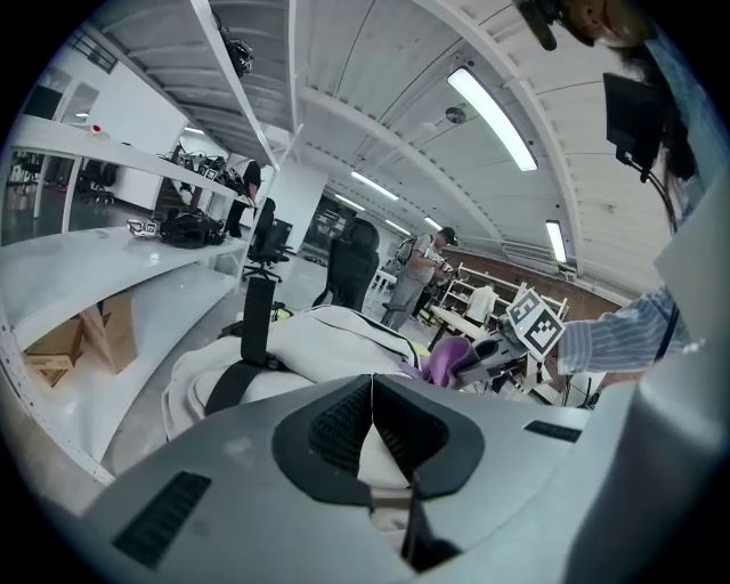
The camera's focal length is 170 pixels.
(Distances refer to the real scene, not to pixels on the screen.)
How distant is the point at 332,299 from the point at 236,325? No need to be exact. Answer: About 0.9 m.
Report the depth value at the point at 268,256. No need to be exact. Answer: About 2.1 m.
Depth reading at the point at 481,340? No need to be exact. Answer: About 0.3 m.
